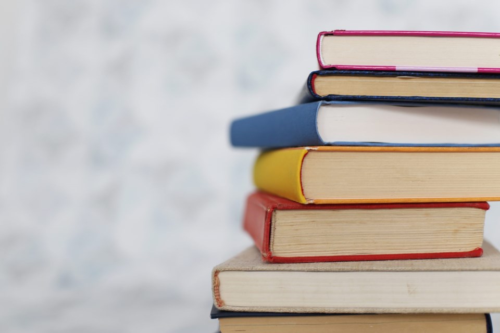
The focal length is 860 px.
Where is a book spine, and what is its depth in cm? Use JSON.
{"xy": [278, 128], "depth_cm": 54.3}
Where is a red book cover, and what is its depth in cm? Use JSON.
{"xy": [272, 204], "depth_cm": 50.4}
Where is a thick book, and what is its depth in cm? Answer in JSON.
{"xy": [362, 229], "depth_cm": 50.5}
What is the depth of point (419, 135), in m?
0.501
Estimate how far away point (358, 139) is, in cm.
49.7
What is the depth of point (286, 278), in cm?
49.6
